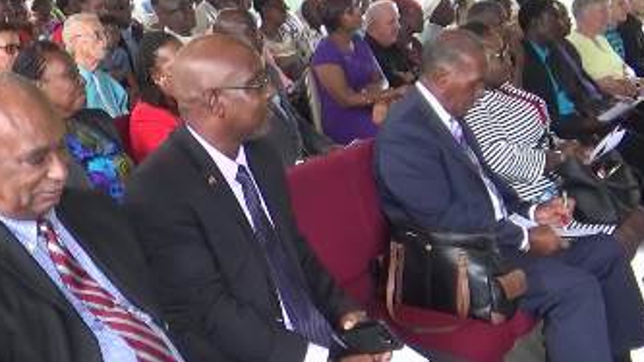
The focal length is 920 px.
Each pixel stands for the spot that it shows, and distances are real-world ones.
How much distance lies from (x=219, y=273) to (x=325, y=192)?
2.20 feet

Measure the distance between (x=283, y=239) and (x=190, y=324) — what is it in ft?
1.21

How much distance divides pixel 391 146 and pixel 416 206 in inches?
7.8

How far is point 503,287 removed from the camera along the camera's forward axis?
263 centimetres

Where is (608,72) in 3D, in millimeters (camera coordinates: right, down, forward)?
(1792, -677, 6165)

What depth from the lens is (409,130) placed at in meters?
2.84

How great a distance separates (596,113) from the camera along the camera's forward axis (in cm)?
539

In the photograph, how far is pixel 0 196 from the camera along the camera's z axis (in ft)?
5.37

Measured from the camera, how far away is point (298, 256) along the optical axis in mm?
2371

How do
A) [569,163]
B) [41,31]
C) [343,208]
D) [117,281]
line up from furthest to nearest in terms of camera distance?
[41,31], [569,163], [343,208], [117,281]

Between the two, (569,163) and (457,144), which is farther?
(569,163)

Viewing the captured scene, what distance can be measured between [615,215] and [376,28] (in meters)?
2.85

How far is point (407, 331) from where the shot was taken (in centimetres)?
269

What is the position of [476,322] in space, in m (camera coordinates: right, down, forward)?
(0.44, 0.41, 2.69)

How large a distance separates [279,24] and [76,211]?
524 centimetres

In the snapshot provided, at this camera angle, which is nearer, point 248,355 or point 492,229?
point 248,355

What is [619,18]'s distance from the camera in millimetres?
7935

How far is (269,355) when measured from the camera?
206 cm

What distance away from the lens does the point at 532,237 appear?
2.96 meters

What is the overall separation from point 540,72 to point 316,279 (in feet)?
10.5

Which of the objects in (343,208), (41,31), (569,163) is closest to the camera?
(343,208)

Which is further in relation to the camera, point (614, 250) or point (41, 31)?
point (41, 31)

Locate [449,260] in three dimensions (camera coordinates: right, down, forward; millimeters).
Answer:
(355, 225, 2651)
